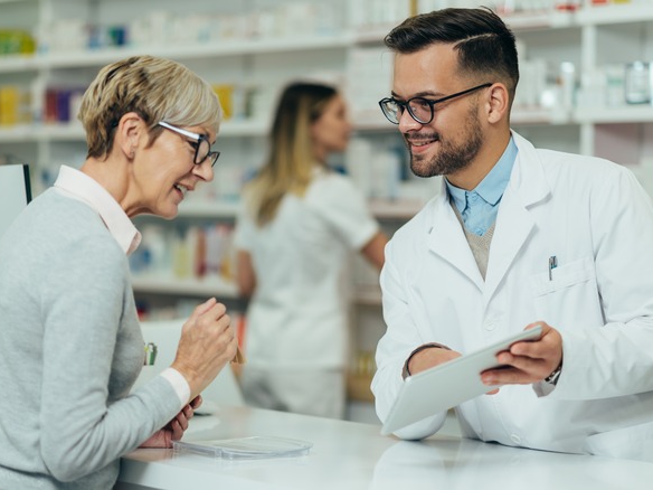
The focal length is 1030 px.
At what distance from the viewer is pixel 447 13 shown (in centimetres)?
223

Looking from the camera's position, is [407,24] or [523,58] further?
[523,58]

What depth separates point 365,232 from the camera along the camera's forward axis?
13.7ft

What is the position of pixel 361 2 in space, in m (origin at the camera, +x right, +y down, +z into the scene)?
(0.16, -1.07, 4.52)

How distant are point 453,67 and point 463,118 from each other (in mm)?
110

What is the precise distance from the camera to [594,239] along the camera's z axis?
2127 mm

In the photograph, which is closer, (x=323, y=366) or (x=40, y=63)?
(x=323, y=366)

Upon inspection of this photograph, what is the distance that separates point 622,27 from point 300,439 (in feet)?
8.54

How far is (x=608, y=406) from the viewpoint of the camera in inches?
83.1

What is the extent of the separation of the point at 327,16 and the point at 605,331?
3103 millimetres

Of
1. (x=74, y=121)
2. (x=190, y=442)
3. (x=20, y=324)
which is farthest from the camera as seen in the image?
(x=74, y=121)

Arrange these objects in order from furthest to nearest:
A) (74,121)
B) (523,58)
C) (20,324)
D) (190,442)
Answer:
1. (74,121)
2. (523,58)
3. (190,442)
4. (20,324)

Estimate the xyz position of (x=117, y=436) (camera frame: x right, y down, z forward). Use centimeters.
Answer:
(-35, 33, 174)

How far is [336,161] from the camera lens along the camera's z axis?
512 cm

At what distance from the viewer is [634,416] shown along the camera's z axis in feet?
6.93

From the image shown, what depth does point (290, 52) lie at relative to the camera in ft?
17.3

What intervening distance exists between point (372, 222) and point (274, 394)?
2.72 feet

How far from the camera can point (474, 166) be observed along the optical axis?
2270 millimetres

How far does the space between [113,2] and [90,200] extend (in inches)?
171

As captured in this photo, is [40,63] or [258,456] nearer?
[258,456]

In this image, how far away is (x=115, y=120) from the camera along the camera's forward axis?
1895 mm

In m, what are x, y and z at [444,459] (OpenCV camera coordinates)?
(0.23, 0.42, 2.01)

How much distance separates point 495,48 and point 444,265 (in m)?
0.49
